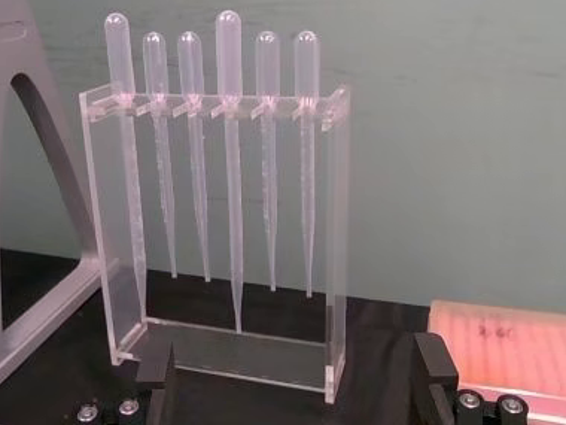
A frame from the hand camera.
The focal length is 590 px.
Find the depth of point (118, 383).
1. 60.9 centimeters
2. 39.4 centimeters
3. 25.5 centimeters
2
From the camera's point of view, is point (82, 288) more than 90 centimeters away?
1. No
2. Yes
1
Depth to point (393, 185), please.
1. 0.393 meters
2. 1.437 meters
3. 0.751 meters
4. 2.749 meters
3
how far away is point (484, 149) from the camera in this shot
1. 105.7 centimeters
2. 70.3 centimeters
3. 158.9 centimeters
2
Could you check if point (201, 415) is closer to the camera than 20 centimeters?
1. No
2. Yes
1
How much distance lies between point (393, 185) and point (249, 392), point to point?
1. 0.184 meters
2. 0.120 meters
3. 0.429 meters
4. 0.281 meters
3
